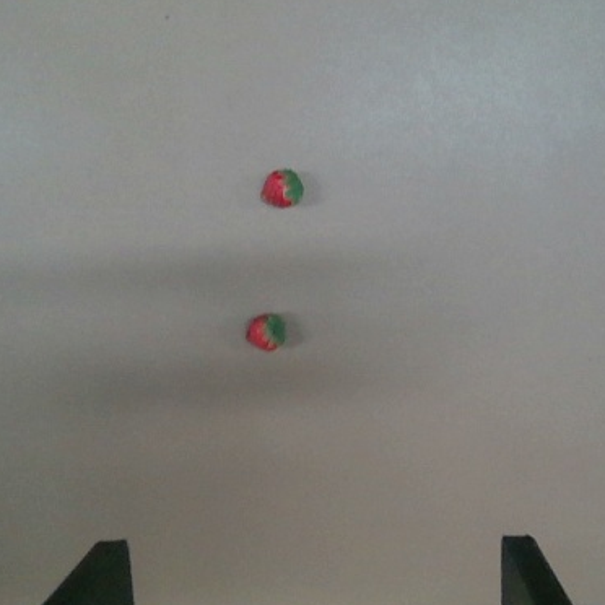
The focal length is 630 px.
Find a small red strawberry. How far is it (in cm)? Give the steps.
Position in the image: (283, 189)
Endpoints: (262, 188), (303, 188)
Span in pixels = 303 - 262 = 41 px
Actual span: about 3.4 cm
Distance = focal length * actual span / span in pixels = 630 * 3.4 / 41 = 52.2 cm
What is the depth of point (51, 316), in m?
0.58
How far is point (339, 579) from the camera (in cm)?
64.4
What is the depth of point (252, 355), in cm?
58.9
